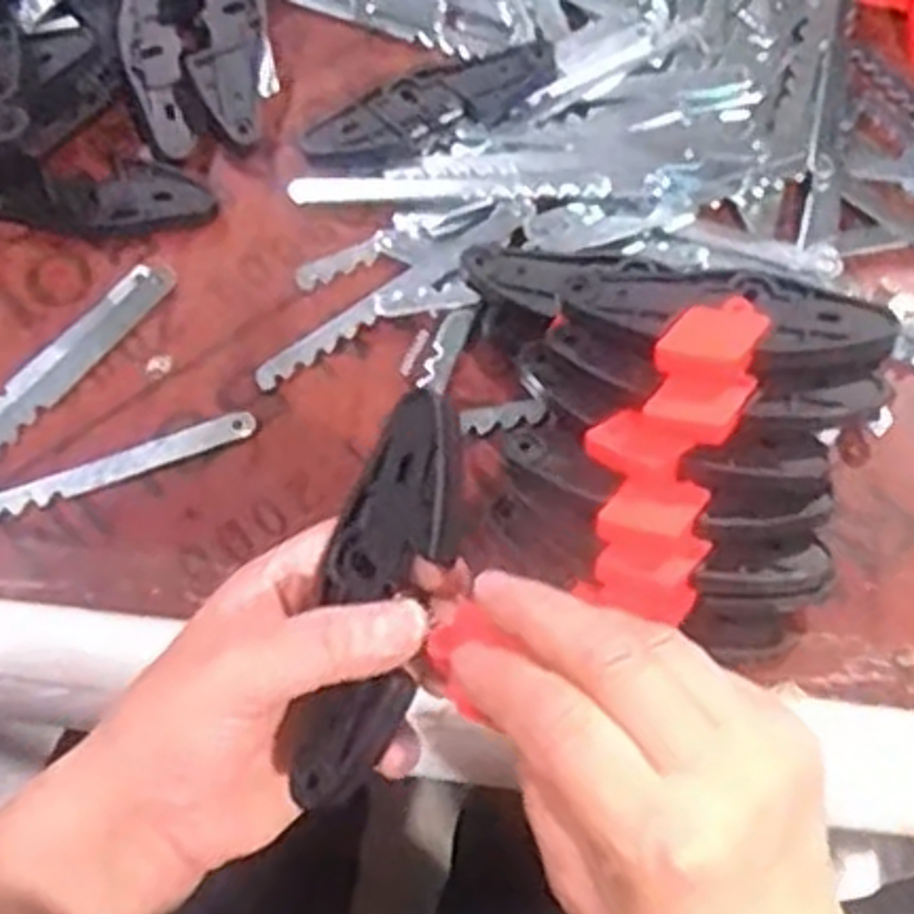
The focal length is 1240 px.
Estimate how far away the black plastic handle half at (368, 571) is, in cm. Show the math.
Edge pixels: (435, 391), (317, 809)
Physical size ≈ 13.0 cm
Apparent size = √((435 - 317)² + (809 - 391)²) = 434 px
Depth = focal length × physical size / apparent size = 1240 × 13.0 / 434 = 37.1 cm
